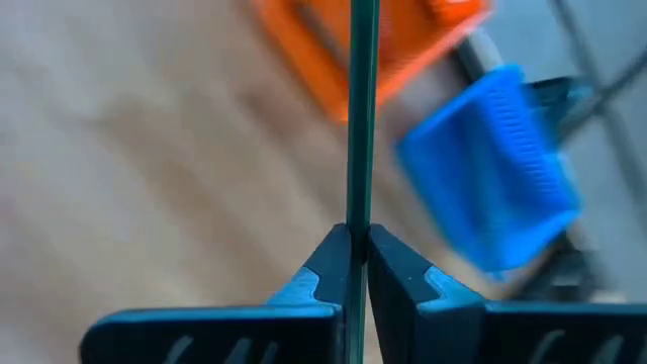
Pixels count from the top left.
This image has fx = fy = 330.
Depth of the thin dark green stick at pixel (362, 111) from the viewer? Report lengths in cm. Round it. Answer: 9 cm
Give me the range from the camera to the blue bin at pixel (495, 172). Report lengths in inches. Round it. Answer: 13 in
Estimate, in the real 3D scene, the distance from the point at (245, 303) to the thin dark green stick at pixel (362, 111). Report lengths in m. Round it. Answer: 0.23 m
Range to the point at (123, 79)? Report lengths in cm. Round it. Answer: 23 cm
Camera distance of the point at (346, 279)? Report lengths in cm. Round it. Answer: 7 cm
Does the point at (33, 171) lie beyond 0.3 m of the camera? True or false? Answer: false
